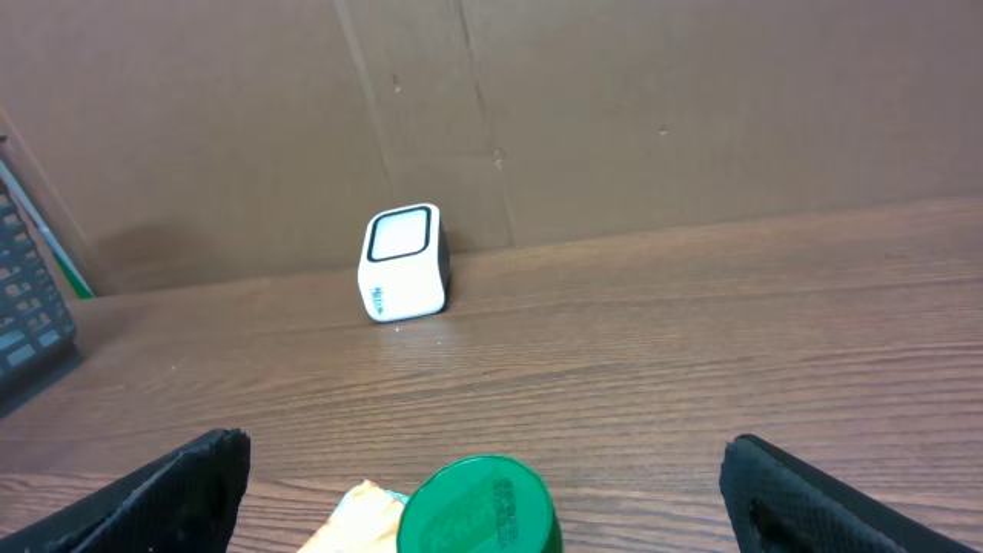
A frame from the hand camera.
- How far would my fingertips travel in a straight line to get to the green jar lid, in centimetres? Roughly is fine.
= 13
